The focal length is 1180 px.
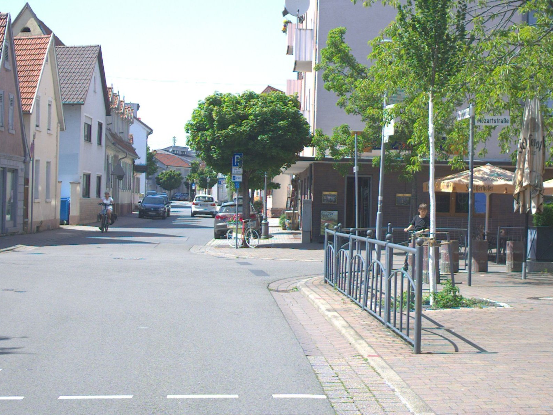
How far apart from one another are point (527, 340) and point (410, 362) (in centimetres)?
186

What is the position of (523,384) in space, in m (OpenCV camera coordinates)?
(1.89, 1.34, 9.07)

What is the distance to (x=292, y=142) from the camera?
3721cm

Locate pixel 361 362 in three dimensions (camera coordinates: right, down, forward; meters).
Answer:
(0.76, 1.37, 10.63)

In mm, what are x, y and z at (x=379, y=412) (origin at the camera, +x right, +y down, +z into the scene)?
(689, 1363, 7965)

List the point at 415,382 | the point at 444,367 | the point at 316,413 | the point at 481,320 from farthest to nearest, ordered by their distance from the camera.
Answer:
1. the point at 481,320
2. the point at 444,367
3. the point at 415,382
4. the point at 316,413

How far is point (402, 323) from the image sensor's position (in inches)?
527

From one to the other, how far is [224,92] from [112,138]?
26845 mm

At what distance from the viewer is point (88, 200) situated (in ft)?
185

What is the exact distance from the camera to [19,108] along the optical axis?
41.1 meters

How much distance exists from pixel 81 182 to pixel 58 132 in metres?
9.24

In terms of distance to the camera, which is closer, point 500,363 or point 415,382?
point 415,382

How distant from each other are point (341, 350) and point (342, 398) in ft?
10.1

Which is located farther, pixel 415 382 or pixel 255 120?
pixel 255 120

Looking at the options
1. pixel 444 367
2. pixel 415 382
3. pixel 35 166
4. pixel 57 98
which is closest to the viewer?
pixel 415 382

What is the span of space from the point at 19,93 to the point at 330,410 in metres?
34.5

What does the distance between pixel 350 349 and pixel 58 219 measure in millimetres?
38158

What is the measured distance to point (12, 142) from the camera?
132 feet

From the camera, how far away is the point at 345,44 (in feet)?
115

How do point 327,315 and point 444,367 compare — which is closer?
point 444,367

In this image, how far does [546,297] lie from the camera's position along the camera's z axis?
17.1 meters

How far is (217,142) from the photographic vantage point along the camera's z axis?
3830cm

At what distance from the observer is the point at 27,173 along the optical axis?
142ft
